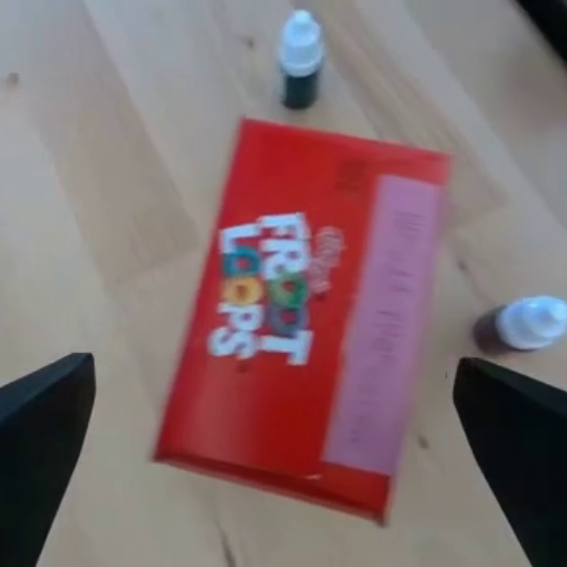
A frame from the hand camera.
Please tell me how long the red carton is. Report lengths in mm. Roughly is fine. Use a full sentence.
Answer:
Based on the photo, the length of the red carton is estimated at 68 mm.
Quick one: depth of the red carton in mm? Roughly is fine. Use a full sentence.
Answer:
The distance between the lens and the red carton is 88 mm.
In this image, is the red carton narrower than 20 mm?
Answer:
no
